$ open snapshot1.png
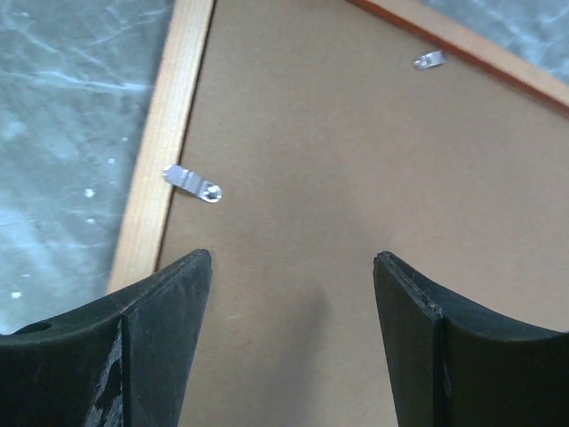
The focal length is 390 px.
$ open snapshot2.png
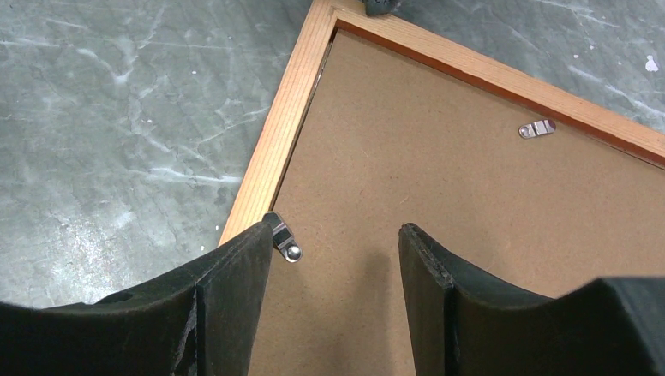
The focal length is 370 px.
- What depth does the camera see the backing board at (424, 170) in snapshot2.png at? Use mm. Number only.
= 179
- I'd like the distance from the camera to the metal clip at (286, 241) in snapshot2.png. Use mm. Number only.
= 160
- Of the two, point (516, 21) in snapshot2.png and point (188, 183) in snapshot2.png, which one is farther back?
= point (516, 21) in snapshot2.png
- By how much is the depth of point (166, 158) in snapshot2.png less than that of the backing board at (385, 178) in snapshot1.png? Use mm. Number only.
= 26
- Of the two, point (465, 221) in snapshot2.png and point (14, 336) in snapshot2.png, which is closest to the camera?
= point (14, 336) in snapshot2.png
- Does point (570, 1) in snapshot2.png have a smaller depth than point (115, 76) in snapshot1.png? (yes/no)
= no
